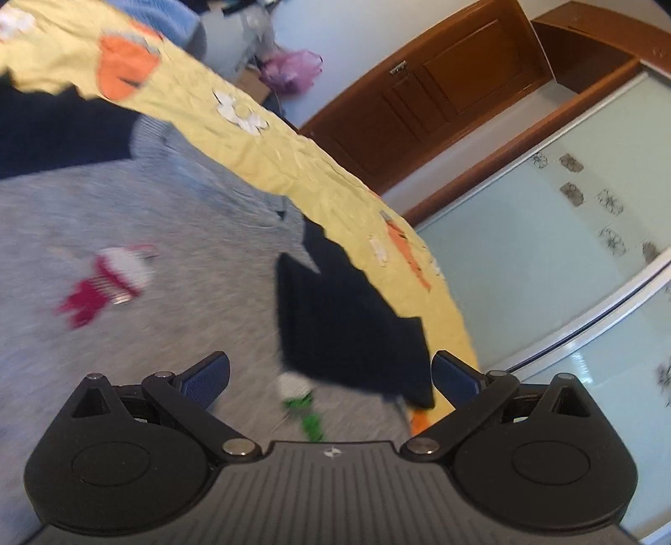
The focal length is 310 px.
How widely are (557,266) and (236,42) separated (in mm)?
1690

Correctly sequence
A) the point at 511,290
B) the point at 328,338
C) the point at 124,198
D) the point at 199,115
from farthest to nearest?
the point at 511,290 > the point at 199,115 > the point at 328,338 > the point at 124,198

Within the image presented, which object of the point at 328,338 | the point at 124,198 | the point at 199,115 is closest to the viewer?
the point at 124,198

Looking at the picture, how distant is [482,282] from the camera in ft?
3.512

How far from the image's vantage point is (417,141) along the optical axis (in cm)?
226.7

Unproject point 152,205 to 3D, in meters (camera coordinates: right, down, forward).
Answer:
(-0.126, -0.052, 0.192)

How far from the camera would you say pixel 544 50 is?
5.036 ft

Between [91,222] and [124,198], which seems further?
[124,198]

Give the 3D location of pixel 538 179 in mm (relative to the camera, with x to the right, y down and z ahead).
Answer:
(861, -414, 1051)

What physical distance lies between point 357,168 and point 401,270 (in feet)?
6.754

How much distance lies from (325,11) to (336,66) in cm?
42.7

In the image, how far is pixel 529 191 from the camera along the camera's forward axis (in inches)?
42.03

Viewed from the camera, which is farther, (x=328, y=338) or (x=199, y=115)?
(x=199, y=115)

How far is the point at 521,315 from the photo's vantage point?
90.3cm

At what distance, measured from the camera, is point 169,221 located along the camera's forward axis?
19.9cm

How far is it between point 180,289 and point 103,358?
0.071 metres

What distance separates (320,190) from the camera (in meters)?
0.431

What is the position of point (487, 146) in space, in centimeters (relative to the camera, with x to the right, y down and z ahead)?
(119.7, -101.9, 204.3)

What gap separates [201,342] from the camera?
6.81 inches

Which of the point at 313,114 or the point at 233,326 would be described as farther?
the point at 313,114

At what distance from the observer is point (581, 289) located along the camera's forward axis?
77.3 centimetres

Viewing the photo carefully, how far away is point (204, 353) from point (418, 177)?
256.2cm

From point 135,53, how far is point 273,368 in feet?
1.228
